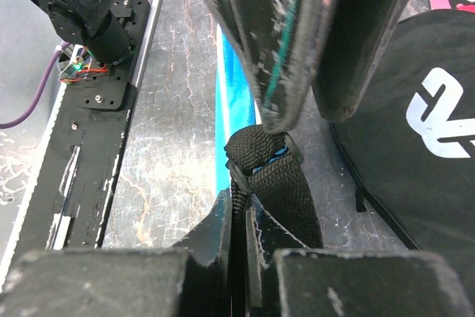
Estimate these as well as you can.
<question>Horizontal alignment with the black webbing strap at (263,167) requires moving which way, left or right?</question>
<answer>right</answer>
